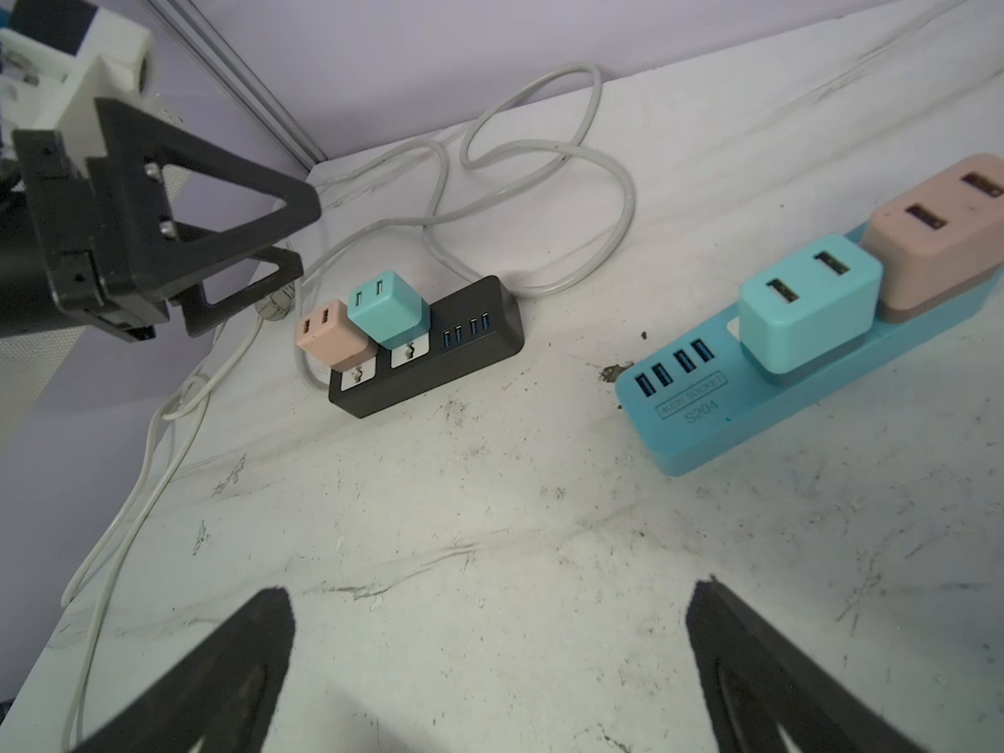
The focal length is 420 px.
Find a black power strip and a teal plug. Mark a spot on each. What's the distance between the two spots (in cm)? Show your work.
Black power strip: at (474, 336), depth ~ 28.9 cm
Teal plug: at (386, 309), depth ~ 28.6 cm
Difference across the image ~ 6.1 cm
Depth difference = 28.9 - 28.6 = 0.3 cm
Straight-line distance = sqrt(difference across the image**2 + depth difference**2) = sqrt(6.1**2 + 0.3**2) = 6.1 cm
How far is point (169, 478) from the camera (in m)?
0.456
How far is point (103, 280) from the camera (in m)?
0.152
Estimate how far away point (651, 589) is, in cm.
20.4
